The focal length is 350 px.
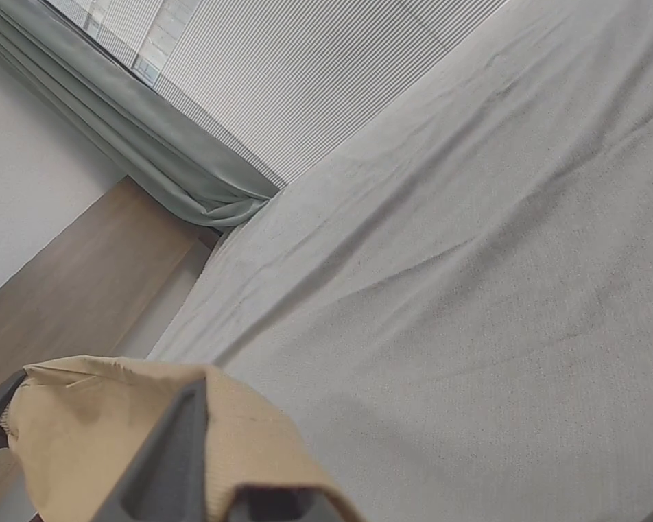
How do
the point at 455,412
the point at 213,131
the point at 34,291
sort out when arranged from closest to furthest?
1. the point at 455,412
2. the point at 34,291
3. the point at 213,131

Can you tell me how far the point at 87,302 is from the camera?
94.7cm

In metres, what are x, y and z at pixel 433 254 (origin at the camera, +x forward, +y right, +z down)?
(0.398, 0.116, -0.005)

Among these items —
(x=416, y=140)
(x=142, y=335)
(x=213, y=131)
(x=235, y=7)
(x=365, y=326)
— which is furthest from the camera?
(x=213, y=131)

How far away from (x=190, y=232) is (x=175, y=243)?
0.080 metres

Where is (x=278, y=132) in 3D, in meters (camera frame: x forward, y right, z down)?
(1.220, -0.161, -0.458)

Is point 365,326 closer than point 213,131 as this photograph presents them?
Yes

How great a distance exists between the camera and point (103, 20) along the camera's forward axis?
0.984 meters

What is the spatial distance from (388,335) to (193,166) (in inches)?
41.59

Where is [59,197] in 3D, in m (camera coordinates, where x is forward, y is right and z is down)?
(1.020, -0.952, -0.206)

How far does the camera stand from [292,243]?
0.762 m

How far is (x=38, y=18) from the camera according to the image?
825 millimetres

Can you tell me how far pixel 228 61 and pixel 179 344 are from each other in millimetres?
933

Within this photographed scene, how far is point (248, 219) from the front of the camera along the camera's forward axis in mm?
1274

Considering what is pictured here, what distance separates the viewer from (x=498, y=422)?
229mm

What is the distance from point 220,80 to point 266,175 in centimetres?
40.3

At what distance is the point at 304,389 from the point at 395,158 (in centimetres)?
44.5

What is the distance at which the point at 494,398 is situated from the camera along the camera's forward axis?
24.2 centimetres

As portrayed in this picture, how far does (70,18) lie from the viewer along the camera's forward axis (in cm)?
98.1

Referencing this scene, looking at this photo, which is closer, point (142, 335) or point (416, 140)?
point (416, 140)

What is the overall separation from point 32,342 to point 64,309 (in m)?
0.144

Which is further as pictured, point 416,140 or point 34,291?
point 34,291

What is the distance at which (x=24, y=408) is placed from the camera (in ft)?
0.800
